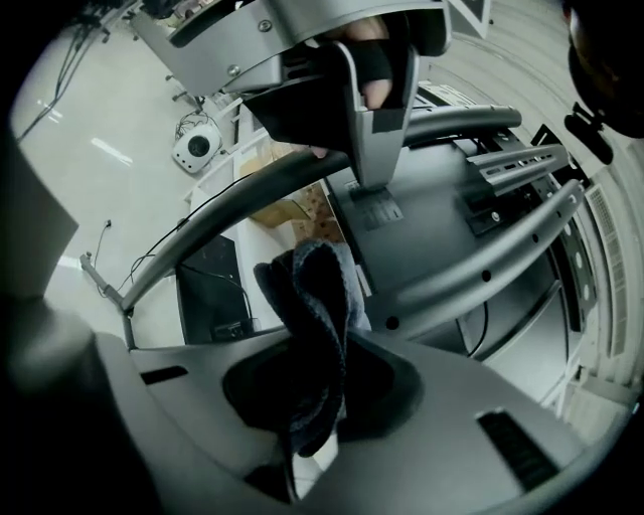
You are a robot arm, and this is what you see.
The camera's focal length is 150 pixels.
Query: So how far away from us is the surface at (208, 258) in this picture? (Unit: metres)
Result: Close to 0.386 metres.
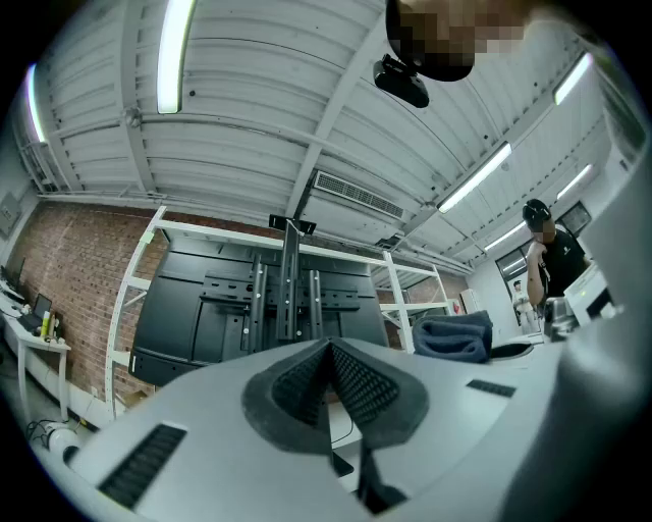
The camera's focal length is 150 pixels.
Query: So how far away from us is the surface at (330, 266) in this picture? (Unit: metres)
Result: Close to 0.870 metres.
